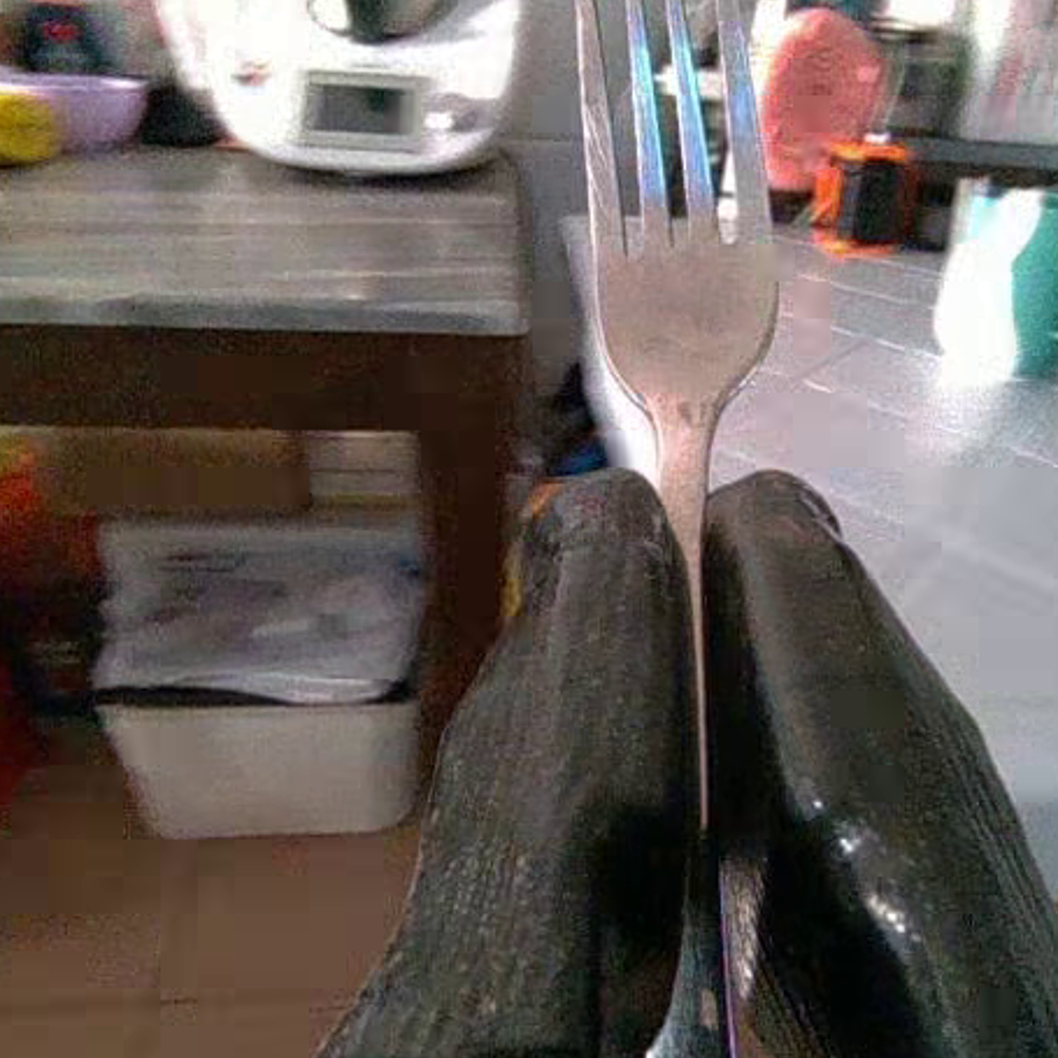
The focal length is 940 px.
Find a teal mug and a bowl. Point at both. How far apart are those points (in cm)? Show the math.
Teal mug: pixel (1038, 277), depth ≈ 46.2 cm
Bowl: pixel (98, 110), depth ≈ 94.6 cm
Difference in the image plane ≈ 77.6 cm
Depth difference = 94.6 - 46.2 = 48.4 cm
Straight-line distance = √(difference in the image plane² + depth difference²) = √(77.6² + 48.4²) = 91.5 cm
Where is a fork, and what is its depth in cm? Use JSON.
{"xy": [687, 296], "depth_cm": 11.8}
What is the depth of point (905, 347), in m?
0.539
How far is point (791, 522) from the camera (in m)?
0.084
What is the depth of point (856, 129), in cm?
83.3
